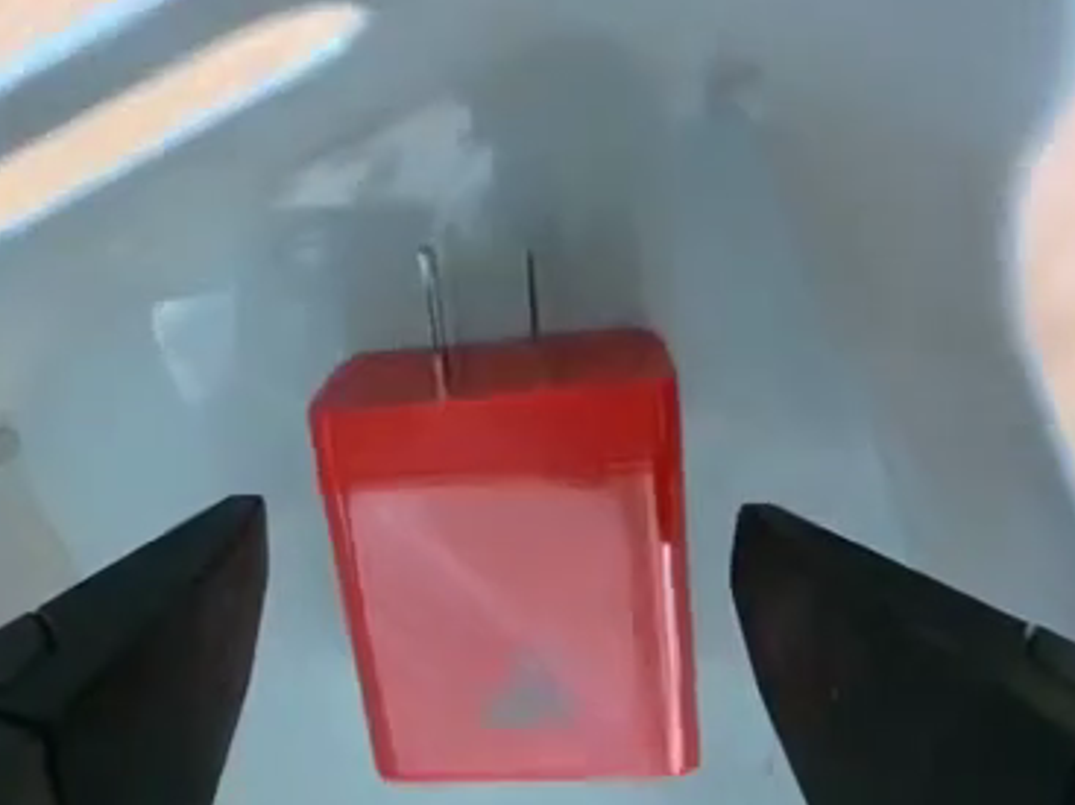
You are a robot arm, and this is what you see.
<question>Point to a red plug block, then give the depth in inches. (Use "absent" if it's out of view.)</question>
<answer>(508, 557), 4.5 inches</answer>
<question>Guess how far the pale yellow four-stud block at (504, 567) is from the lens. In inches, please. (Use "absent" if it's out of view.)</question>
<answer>absent</answer>
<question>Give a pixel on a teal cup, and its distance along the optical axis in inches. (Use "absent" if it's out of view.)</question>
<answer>absent</answer>
